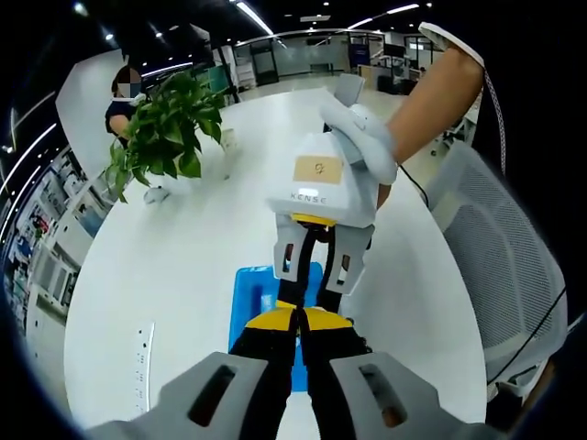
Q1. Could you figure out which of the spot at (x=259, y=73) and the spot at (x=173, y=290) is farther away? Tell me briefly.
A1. The spot at (x=259, y=73), I'd say.

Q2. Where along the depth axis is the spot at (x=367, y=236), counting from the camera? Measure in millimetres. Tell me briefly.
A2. Looks like 153 mm.

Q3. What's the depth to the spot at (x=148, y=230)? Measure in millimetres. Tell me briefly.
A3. 441 mm, roughly.

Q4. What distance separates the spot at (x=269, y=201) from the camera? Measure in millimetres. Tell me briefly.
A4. Looks like 111 mm.

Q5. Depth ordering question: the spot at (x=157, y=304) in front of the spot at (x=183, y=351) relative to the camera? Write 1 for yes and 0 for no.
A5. 0

